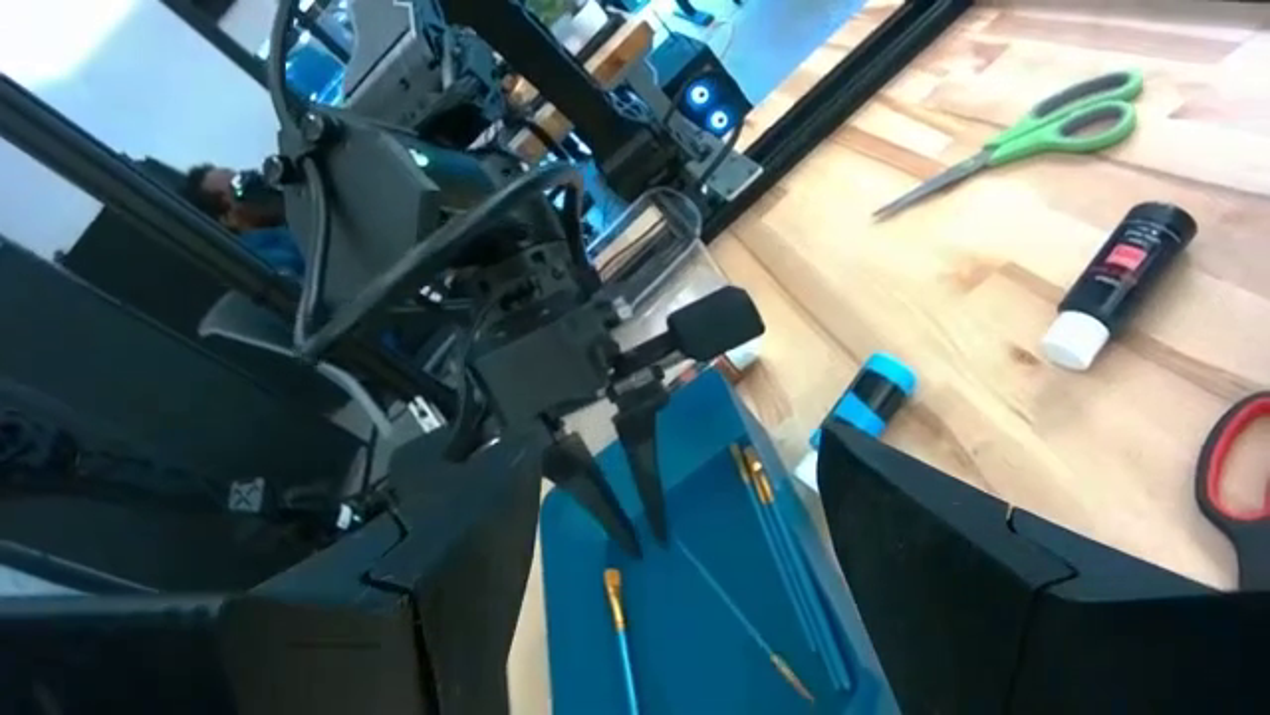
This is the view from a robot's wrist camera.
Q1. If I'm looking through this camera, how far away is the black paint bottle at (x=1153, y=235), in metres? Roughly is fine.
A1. 0.35 m.

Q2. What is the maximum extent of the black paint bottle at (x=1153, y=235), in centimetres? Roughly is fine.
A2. 10 cm.

